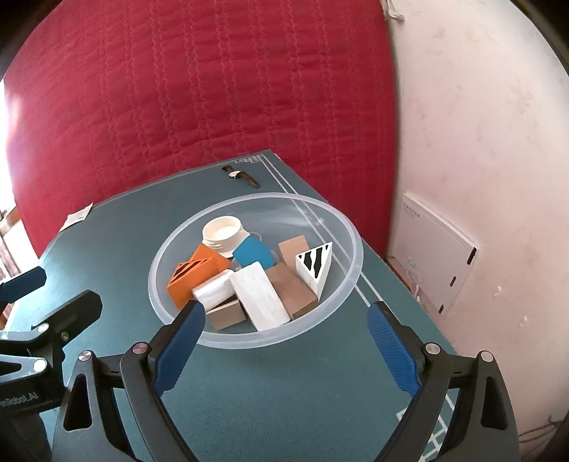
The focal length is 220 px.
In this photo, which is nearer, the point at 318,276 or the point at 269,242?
the point at 318,276

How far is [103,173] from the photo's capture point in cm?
52.0

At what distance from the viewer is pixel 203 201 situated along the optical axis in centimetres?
40.5

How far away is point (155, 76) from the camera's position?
1.378 feet

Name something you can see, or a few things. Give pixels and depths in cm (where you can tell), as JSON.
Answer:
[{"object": "cream jar lid", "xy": [224, 233], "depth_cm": 25.9}, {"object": "wristwatch", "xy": [242, 176], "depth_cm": 45.7}, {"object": "small paper packet", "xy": [76, 217]}, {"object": "zebra-striped white wedge", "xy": [315, 265], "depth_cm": 19.6}, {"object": "clear plastic bowl", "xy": [350, 281]}, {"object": "panel", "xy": [434, 252], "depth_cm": 69.0}]

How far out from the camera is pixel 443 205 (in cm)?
60.9

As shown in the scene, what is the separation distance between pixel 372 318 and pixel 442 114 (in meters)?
0.743

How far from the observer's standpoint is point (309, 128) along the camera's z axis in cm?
63.1

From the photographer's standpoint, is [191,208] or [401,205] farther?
[401,205]

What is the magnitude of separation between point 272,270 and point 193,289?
80mm

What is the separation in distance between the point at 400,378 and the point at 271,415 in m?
0.107

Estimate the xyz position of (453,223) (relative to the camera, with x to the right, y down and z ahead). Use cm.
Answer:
(57.2, -6.2, 58.2)

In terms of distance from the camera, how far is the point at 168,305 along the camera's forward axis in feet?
0.585

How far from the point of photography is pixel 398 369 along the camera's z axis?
6.8 cm

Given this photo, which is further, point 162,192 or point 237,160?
point 237,160

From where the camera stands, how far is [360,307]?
188 mm

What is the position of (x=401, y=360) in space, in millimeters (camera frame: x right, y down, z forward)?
(45, 46, 67)

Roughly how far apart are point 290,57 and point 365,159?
0.450 meters
